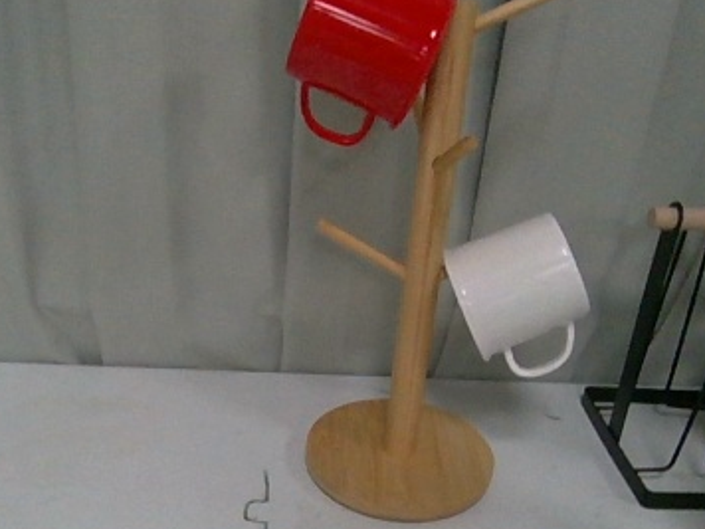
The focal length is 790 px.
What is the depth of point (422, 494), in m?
0.49
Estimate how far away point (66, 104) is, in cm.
51.3
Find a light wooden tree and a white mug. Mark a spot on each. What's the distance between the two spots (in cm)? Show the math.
Light wooden tree: pixel (408, 319), depth ~ 47.3 cm
White mug: pixel (517, 292), depth ~ 43.8 cm
Gap in the image plane ~ 5.6 cm
Depth gap = 47.3 - 43.8 = 3.5 cm
Distance = sqrt(gap in the image plane**2 + depth gap**2) = sqrt(5.6**2 + 3.5**2) = 6.6 cm
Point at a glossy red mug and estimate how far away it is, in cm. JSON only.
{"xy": [369, 36], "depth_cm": 37.1}
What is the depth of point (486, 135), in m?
0.51
